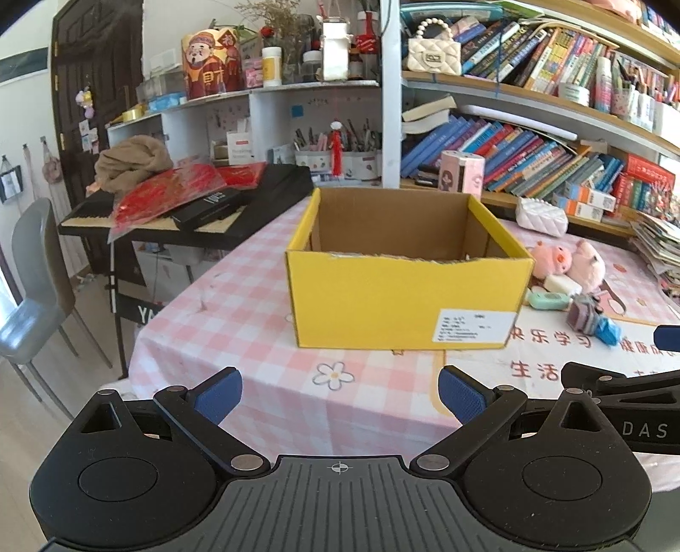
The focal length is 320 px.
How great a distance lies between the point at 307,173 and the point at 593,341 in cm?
75.4

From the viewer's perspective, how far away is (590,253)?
37.8 cm

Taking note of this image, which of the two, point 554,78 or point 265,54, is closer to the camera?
point 554,78

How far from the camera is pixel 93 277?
6.234ft

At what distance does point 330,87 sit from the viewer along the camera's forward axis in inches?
30.01

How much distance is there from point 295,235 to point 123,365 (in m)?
1.330

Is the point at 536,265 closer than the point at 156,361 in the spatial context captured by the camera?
No

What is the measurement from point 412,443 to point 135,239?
0.778 metres

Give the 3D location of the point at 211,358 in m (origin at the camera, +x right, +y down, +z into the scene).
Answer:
(-0.144, 0.073, 0.326)

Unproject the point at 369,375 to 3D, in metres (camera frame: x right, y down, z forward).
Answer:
(0.028, 0.083, 0.306)

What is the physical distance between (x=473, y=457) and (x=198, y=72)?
106.1cm

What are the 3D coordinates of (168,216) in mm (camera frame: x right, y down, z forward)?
(-420, -184, 672)

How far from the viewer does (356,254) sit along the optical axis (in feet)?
0.894

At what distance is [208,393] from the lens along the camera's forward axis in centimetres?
10.5

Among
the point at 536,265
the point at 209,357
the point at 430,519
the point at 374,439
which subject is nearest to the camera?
the point at 430,519

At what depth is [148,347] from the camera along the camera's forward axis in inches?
14.05

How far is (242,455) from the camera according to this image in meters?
0.061

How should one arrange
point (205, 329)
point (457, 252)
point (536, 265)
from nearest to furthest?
point (205, 329) → point (536, 265) → point (457, 252)

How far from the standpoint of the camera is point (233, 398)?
12.4 cm

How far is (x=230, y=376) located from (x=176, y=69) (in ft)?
4.311

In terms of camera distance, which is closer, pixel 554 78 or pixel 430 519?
pixel 430 519

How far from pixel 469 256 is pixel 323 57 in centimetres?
52.5

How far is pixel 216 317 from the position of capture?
0.385 meters
